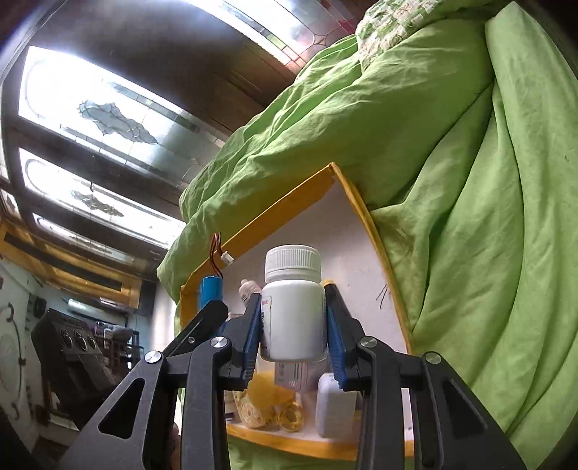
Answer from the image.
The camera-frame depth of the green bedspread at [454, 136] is 0.123 m.
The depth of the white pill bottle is 0.094 m.
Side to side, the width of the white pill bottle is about 0.030 m.
